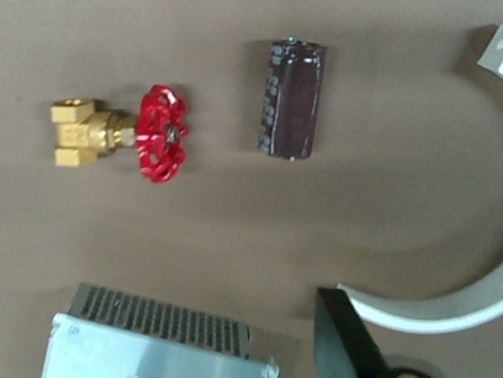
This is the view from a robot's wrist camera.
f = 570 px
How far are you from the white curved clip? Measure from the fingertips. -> About 24.8 cm.
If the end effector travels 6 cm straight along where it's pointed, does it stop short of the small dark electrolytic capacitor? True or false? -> True.
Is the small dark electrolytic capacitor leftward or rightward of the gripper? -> Right.
